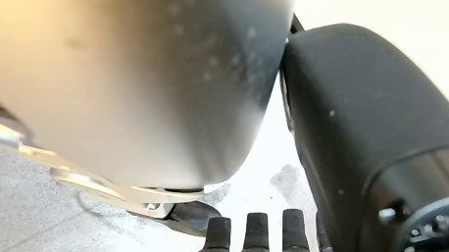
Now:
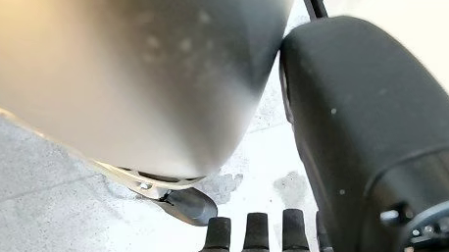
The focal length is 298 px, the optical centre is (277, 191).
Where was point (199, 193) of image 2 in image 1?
[201, 205]
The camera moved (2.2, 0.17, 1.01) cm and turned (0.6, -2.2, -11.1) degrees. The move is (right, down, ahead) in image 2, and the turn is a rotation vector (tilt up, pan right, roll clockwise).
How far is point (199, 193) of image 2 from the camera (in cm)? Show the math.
In image 1: (201, 205)
Lens distortion: small
Corrected for the turn = (201, 205) rotated by (-0.6, 2.2, 11.1) degrees = (211, 194)
Parallax in x = 211 - 199 = 12 px
Pixels from centre = 211 - 277 = -66 px
Depth = (focal length · move right - pixels from centre · move ahead) / parallax = (298 · 2.2 - (-66) · 1.01) / 12 = (655.6 - (-66.66)) / 12 = 722.26 / 12 = 60.2 cm
